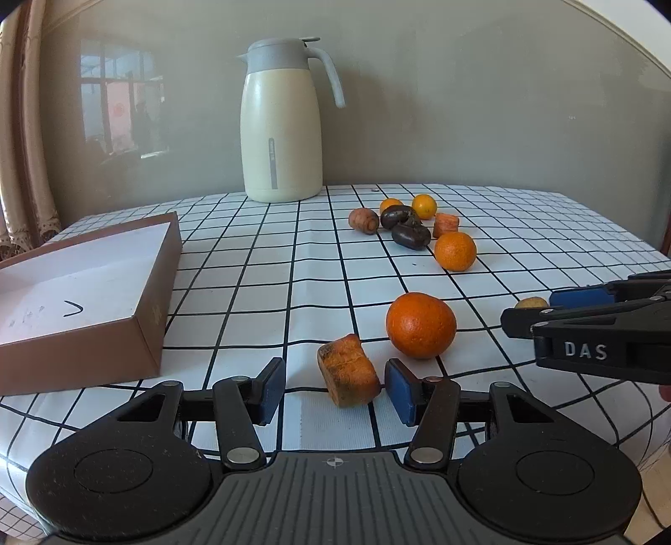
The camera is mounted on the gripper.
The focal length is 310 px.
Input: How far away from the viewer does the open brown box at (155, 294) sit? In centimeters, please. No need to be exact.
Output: 20 centimeters
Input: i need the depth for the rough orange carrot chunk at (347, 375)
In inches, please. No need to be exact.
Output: 6 inches
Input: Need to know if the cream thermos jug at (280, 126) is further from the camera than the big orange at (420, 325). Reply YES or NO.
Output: YES
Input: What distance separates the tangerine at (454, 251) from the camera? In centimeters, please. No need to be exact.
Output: 27 centimeters
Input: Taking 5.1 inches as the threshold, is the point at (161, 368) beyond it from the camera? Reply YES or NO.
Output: YES
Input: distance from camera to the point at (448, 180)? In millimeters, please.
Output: 604 millimeters
